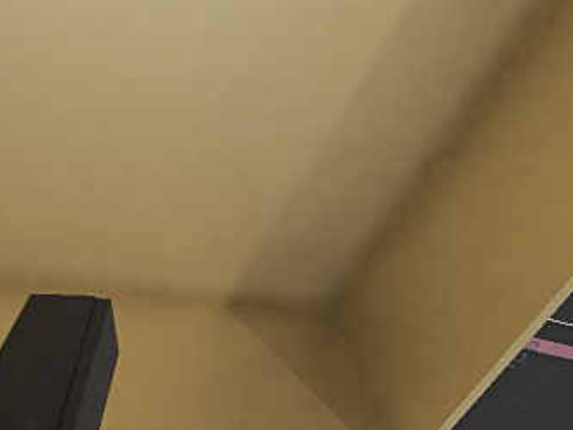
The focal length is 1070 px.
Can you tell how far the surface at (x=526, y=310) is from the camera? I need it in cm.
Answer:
I'd estimate 31.9 cm.
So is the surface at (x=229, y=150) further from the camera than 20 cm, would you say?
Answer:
yes
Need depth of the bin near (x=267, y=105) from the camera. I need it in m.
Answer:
Roughly 0.324 m from the viewpoint.
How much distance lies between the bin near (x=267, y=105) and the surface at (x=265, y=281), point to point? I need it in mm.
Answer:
Around 83 mm.
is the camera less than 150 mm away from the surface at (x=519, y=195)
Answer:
no
